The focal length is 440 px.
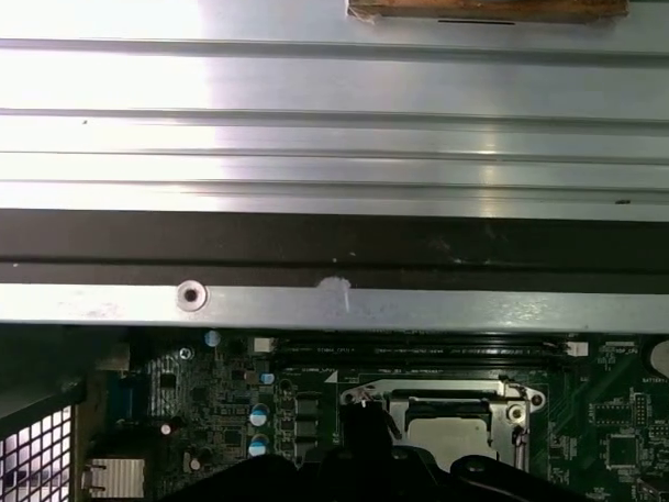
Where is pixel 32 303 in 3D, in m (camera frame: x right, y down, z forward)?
(-0.049, 0.009, 0.070)

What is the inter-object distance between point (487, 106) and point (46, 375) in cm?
24.4

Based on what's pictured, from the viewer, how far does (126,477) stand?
0.185 meters

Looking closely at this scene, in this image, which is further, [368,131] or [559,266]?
[368,131]

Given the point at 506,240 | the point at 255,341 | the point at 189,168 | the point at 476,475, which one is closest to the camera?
the point at 506,240

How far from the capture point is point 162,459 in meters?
0.207

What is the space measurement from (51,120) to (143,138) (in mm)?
52

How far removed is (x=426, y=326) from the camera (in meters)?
0.070

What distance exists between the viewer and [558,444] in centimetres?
21.7

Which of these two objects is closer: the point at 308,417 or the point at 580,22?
the point at 308,417

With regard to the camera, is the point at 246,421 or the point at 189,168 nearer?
the point at 246,421

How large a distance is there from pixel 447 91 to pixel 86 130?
206 mm

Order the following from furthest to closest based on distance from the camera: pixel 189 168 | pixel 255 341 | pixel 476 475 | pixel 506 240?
pixel 189 168 → pixel 255 341 → pixel 476 475 → pixel 506 240

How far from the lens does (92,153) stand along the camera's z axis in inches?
9.59

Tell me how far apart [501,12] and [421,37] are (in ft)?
0.152

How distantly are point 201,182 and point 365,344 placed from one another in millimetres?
127

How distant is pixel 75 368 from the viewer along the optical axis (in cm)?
14.5

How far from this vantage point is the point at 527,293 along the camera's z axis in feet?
0.231

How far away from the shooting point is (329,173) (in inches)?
9.79

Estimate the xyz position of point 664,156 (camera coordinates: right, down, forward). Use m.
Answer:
(0.194, -0.056, 0.253)

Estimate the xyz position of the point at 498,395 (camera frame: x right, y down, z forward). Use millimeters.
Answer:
(81, 72, 215)

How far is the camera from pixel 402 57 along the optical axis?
0.814 ft

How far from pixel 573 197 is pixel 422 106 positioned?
0.337 ft
